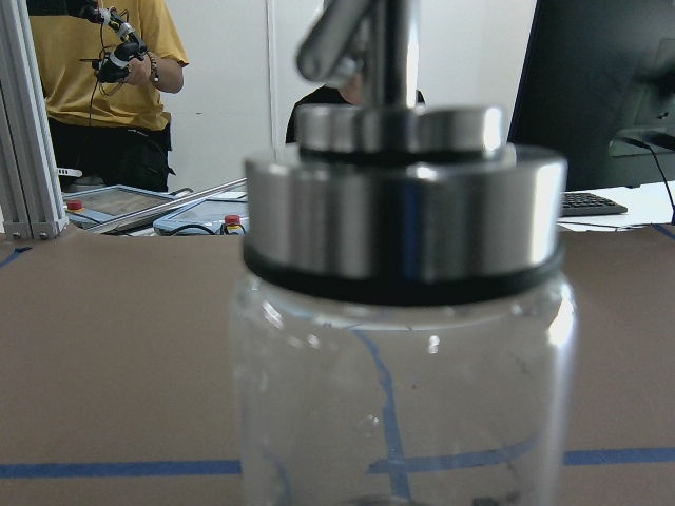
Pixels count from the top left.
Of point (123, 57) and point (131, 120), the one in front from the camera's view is point (123, 57).
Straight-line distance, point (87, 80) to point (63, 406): 159.0cm.
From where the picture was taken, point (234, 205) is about 107.7cm away.
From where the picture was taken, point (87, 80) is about 160.3cm away.
